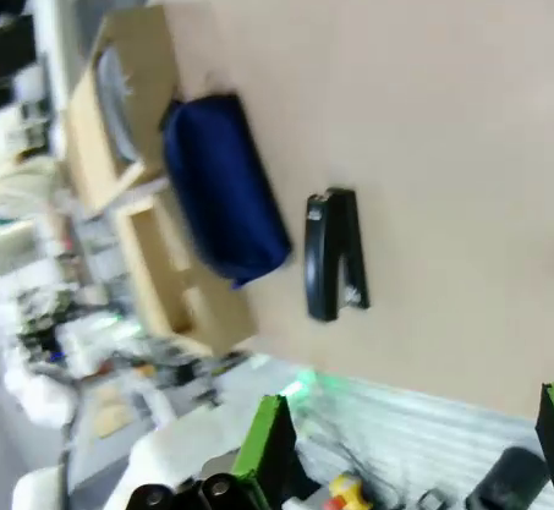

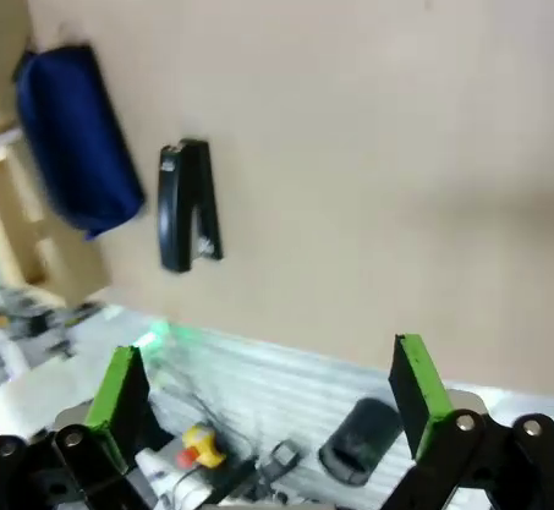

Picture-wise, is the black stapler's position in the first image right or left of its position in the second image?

right

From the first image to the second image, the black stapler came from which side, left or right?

right

